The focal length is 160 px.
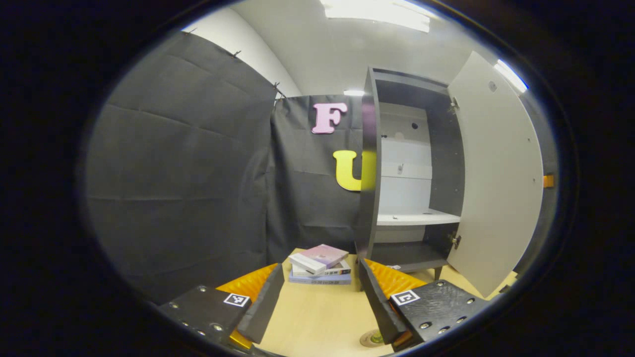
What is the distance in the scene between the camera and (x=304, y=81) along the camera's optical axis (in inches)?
100.24

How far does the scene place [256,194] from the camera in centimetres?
98.8

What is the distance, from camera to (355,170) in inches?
42.27

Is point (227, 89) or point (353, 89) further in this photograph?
point (353, 89)

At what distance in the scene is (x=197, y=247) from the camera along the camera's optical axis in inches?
21.87

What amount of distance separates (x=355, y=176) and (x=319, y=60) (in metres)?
2.345

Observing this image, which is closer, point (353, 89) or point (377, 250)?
point (377, 250)

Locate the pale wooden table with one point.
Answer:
[317,317]

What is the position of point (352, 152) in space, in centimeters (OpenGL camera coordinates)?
(24.9, 22.3, -110.3)

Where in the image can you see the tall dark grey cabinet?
(369, 168)

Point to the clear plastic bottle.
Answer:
[377, 337]

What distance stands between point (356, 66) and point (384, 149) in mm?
2382

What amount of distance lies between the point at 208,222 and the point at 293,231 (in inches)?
21.97

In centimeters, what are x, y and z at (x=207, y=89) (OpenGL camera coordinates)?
(-60.2, 56.4, -56.7)

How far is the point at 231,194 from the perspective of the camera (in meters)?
0.821

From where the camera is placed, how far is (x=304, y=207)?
103.4 centimetres

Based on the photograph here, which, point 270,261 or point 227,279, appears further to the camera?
point 270,261

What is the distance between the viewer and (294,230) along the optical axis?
1012 mm

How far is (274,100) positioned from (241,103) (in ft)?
1.504

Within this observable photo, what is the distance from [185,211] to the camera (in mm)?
535
